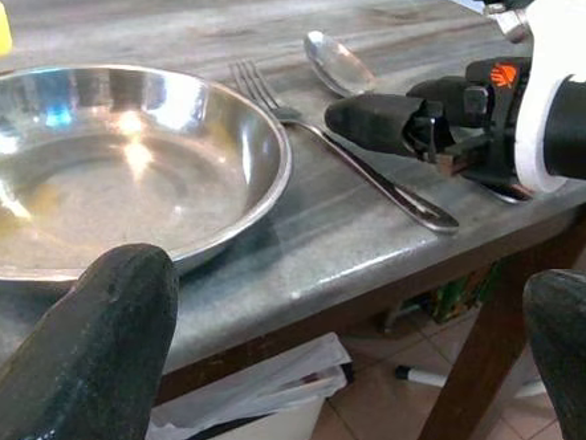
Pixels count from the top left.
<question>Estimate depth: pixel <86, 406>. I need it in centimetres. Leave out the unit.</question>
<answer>6.3</answer>
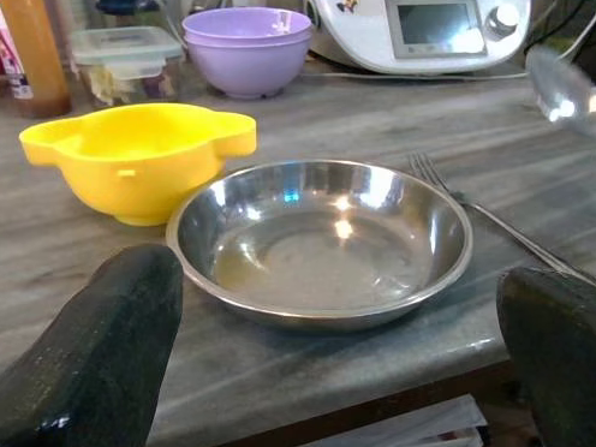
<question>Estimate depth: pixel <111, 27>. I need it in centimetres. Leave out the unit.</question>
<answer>66.4</answer>
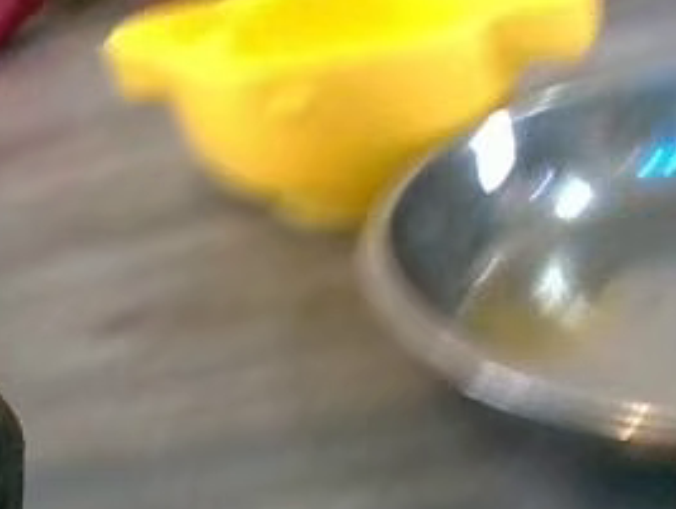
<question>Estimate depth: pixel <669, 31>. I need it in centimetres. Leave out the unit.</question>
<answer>40.8</answer>
